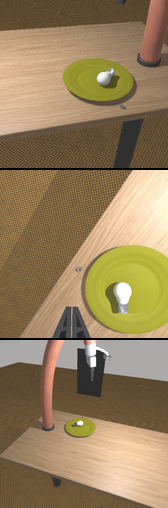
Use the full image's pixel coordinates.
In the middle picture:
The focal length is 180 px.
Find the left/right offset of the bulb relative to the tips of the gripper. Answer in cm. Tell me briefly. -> 12.2cm to the right, more or less.
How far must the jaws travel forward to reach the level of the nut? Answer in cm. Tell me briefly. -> 30.9cm ahead.
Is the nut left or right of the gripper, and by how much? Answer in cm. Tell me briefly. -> From here, 1.9cm to the right.
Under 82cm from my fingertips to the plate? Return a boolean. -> True
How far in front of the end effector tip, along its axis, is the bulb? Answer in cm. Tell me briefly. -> The bulb: 24.7cm.
